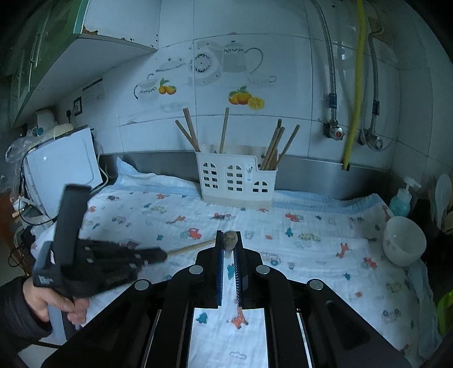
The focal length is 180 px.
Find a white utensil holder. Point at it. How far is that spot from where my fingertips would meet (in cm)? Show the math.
Where the fingertips would meet: at (227, 240), depth ≈ 12.9 cm
White utensil holder: at (232, 179), depth ≈ 41.0 cm
Ahead = object depth − fingertip depth = 41.0 − 12.9 = 28.1 cm
Right of the fingertips ≈ 1.3 cm
Down from the fingertips ≈ -6.7 cm
Total distance = √(ahead² + right² + down²) = √(28.1² + 1.3² + (-6.7)²) = 28.9 cm
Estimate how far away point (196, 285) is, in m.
0.074
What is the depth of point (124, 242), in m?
0.327
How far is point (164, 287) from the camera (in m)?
0.070
